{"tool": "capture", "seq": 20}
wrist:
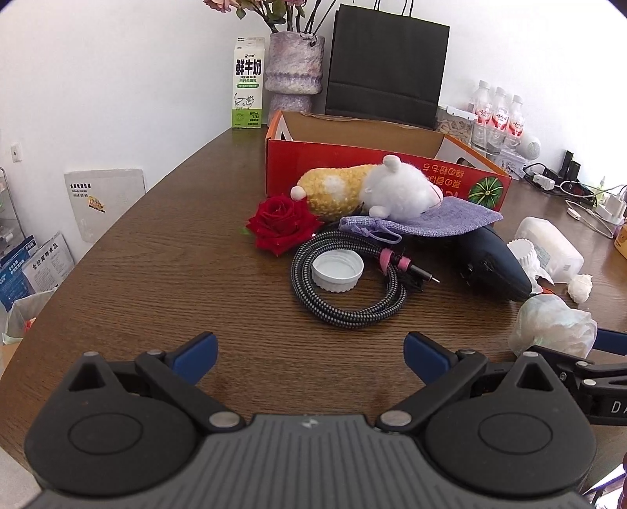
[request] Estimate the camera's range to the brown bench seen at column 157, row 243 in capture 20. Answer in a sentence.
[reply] The estimated depth of the brown bench seen at column 157, row 243 in capture 20 from the camera is 255 mm.
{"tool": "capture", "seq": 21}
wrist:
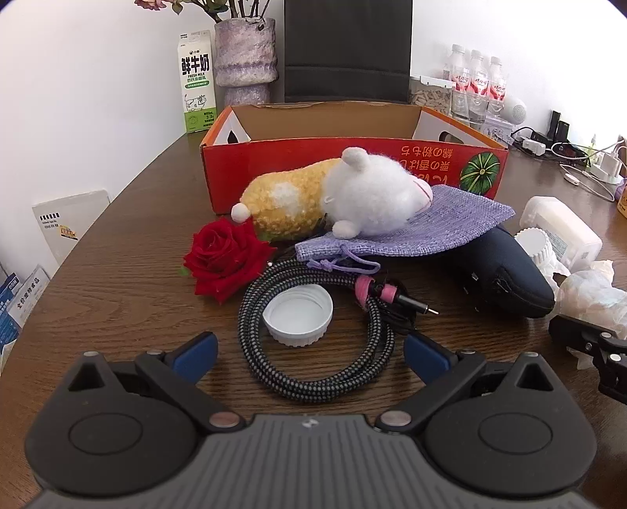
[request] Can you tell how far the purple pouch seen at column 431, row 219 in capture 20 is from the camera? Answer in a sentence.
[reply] The purple pouch seen at column 431, row 219 in capture 20 appears at a camera distance of 234 mm.
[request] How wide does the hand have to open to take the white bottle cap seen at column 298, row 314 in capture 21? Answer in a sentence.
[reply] From the image, the width of the white bottle cap seen at column 298, row 314 in capture 21 is estimated at 42 mm.
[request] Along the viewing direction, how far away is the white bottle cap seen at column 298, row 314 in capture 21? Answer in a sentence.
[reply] The white bottle cap seen at column 298, row 314 in capture 21 lies at roughly 166 mm from the camera.
